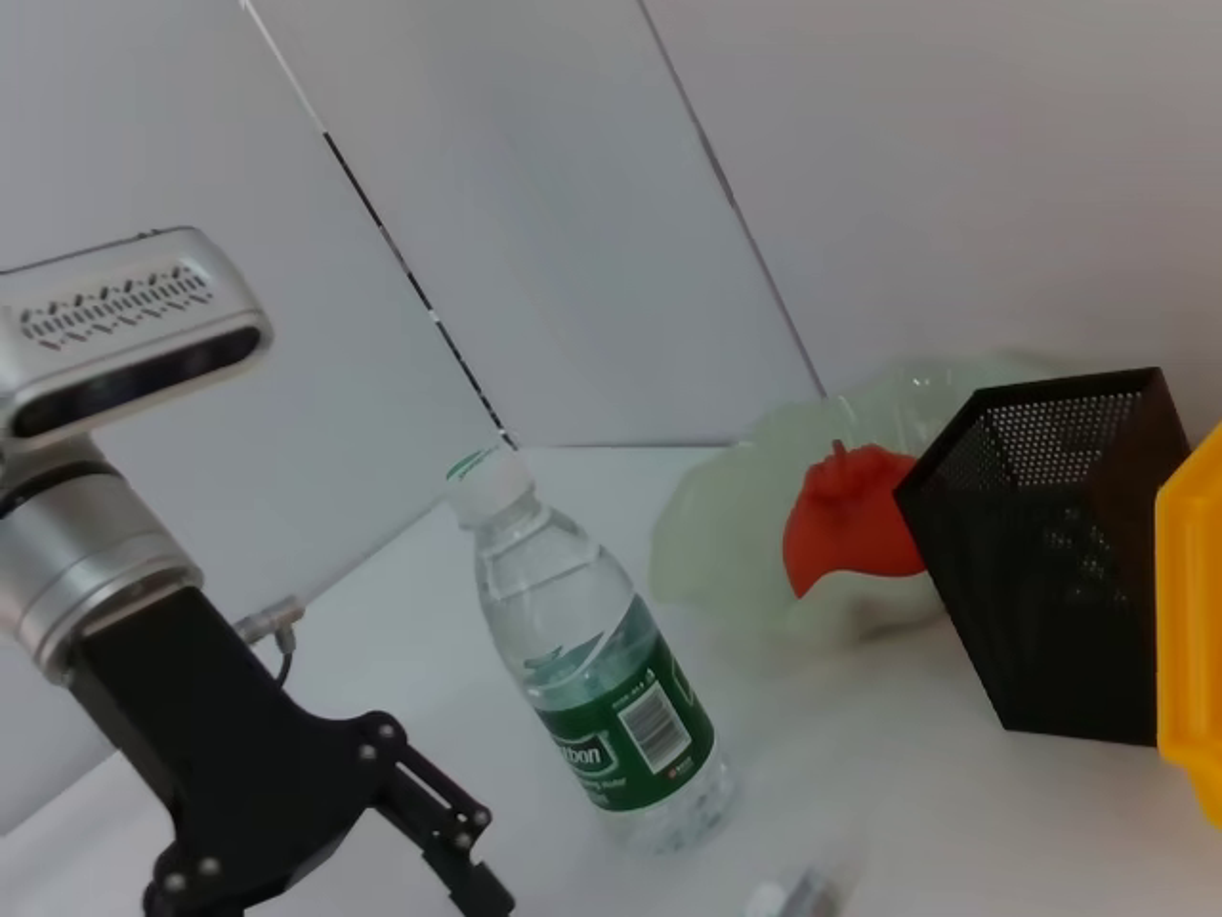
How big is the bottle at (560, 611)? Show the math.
True span ≈ 18.2 cm
Edges: (465, 459), (702, 837)
Apparent span = √((702 − 465)² + (837 − 459)²) = 446 px
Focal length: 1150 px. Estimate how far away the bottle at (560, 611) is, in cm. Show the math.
Distance from the camera = focal length × true span ÷ apparent span = 1150 × 18.2 ÷ 446 = 46.9 cm
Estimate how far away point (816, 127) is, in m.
0.60
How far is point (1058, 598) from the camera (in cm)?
38.7
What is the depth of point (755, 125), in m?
0.62
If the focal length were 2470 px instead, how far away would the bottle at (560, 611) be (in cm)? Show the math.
Distance from the camera = focal length × true span ÷ apparent span = 2470 × 18.2 ÷ 446 = 100.8 cm
